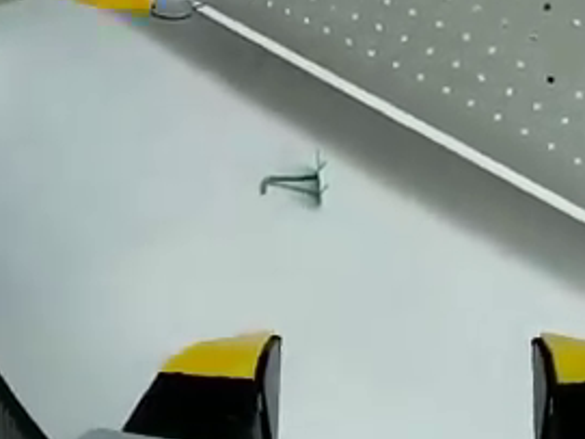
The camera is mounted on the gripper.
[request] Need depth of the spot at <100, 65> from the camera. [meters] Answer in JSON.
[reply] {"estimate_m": 0.393}
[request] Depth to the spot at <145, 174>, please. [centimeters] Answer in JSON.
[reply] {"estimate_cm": 30.9}
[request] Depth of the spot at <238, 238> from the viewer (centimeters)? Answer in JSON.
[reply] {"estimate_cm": 28.4}
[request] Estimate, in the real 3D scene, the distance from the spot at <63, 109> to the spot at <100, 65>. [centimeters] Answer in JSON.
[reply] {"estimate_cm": 7.5}
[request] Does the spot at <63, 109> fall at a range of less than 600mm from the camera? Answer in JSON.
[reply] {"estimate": true}
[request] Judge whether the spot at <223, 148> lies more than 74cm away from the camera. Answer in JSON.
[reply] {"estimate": false}
